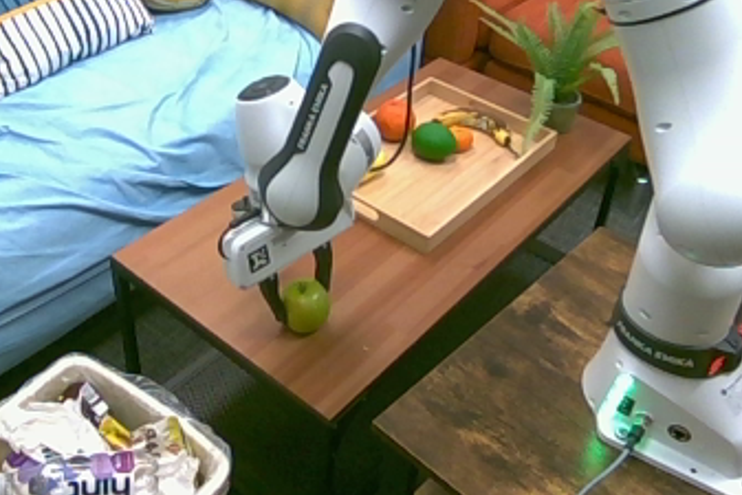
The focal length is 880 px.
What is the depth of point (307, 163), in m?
0.94
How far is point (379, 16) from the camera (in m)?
0.87
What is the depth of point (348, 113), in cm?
90.0
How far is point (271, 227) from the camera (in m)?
1.12
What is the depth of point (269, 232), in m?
1.12
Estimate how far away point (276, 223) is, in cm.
110.5
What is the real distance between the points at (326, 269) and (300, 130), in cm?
34.0
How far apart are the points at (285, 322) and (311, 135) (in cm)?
37.0
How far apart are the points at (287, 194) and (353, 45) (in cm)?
18.7
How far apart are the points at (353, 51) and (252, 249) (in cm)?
34.1
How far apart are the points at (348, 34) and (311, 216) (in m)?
0.21
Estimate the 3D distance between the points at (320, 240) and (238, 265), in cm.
13.1
